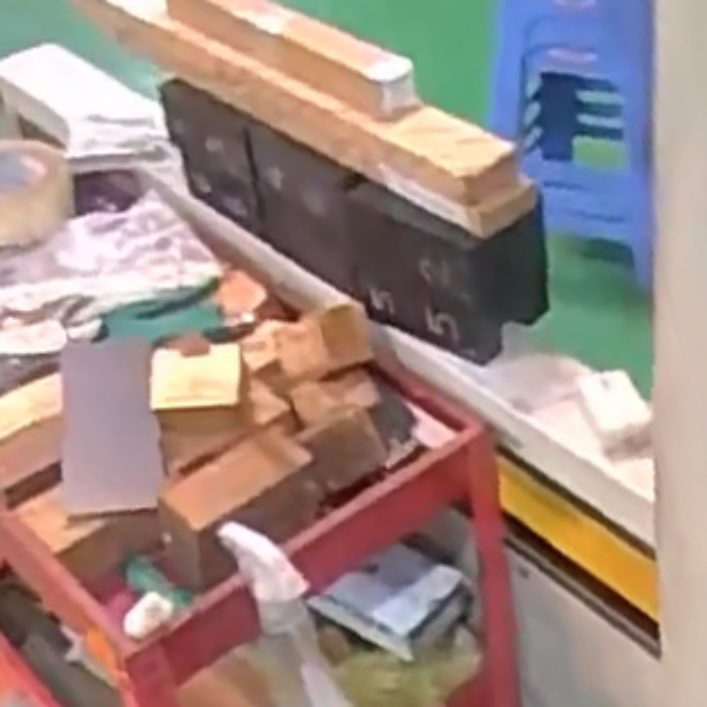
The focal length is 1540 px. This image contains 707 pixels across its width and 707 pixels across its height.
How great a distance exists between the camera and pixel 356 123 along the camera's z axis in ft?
4.410

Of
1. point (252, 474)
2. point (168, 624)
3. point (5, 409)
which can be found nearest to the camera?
point (168, 624)

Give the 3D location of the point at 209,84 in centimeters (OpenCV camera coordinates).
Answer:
(-14.1, -26.4, 150.2)

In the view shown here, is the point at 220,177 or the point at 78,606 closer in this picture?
the point at 78,606

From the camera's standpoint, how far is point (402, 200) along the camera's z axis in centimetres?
129.3

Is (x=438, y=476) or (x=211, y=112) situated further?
(x=211, y=112)

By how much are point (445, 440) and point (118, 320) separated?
34.9 centimetres

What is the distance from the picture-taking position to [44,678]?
1.629 metres

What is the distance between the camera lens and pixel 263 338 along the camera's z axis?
1431 millimetres

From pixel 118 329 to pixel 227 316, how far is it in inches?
4.21

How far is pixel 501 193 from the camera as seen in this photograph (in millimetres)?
1245

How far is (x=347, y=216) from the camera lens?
54.40 inches

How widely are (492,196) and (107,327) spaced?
16.87 inches

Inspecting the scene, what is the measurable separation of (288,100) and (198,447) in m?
0.328

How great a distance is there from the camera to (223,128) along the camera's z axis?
4.869ft

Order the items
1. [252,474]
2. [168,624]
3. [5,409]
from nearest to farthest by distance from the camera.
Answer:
[168,624] < [252,474] < [5,409]

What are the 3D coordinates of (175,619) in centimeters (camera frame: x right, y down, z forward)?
(-13.1, 19.6, 114.6)

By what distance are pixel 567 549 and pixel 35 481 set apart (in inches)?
18.26

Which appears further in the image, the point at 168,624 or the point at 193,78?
the point at 193,78

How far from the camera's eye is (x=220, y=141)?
4.857 ft

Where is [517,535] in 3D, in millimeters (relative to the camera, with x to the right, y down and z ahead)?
(151, 168, 1418)

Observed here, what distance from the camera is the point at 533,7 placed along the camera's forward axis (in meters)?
2.582

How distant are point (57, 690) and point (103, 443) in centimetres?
38.2
